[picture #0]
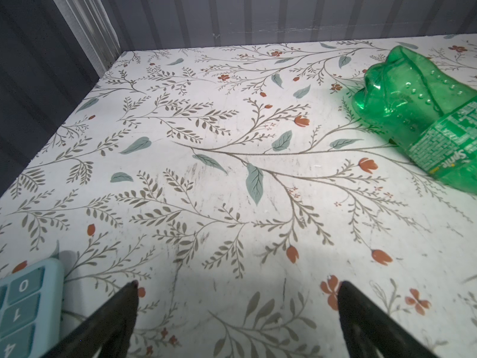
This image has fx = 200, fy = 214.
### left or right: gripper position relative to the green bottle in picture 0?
left

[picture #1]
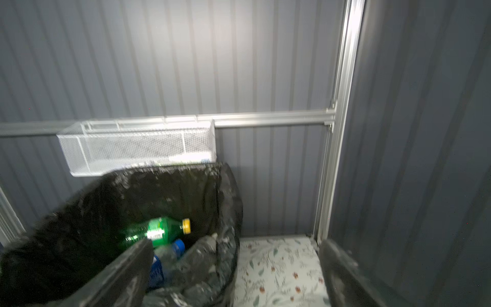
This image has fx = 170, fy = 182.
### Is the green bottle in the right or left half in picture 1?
left

